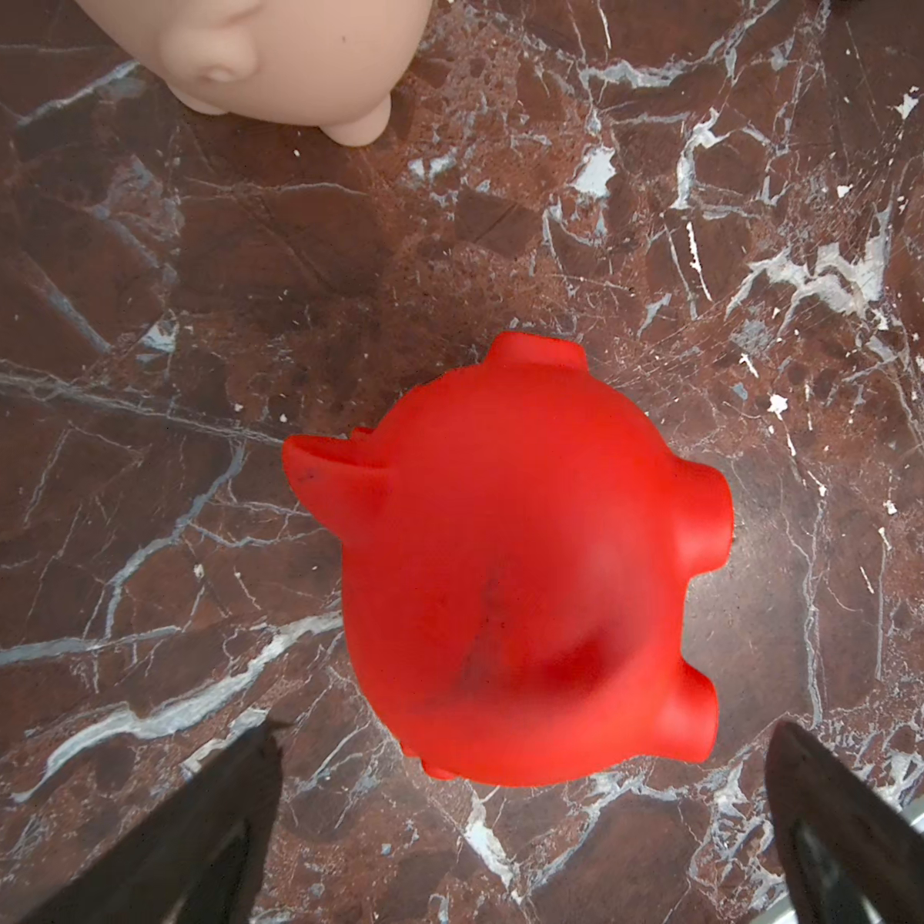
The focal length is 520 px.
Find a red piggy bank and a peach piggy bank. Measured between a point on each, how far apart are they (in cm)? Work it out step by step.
Red piggy bank: pixel (515, 508), depth ≈ 11.2 cm
Peach piggy bank: pixel (299, 62), depth ≈ 12.8 cm
Offset across the image ≈ 11.5 cm
Depth offset = 12.8 − 11.2 = 1.6 cm
Total distance = √(offset across the image² + depth offset²) = √(11.5² + 1.6²) = 11.6 cm
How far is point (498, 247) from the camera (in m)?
0.204
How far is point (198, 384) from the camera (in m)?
0.185
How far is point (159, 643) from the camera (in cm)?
19.0
